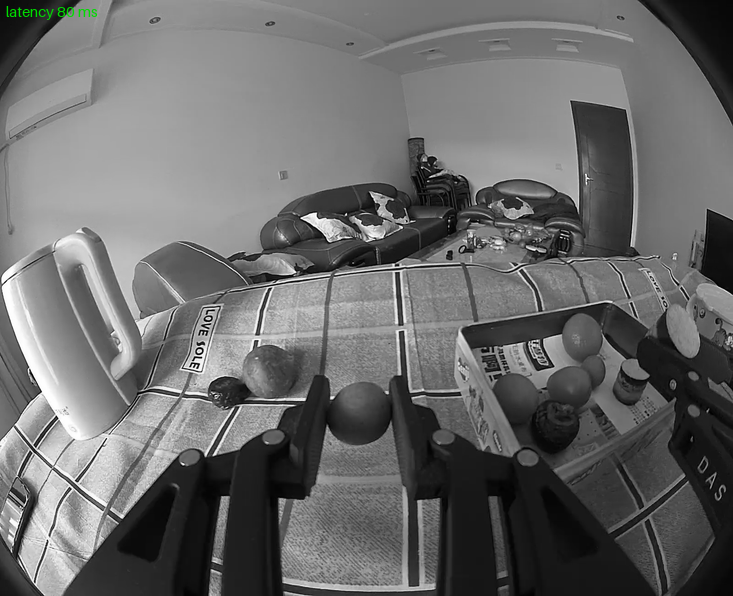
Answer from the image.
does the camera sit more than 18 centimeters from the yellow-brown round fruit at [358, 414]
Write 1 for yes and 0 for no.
0
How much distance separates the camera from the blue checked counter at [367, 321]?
29.3 centimeters
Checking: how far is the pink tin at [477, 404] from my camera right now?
17.7 centimeters
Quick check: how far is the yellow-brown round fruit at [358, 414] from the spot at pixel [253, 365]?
15.7 centimeters
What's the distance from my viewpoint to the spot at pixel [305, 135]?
248.0 centimeters
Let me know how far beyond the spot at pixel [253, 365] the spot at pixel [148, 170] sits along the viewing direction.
123.3 centimeters
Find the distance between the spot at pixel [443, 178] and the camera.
340.3 centimeters
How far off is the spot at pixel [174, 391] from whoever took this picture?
25.7 centimeters
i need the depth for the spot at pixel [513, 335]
23.8 centimeters
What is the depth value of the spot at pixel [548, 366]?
22.0 centimeters
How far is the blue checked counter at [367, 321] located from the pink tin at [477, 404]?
14.8 centimeters
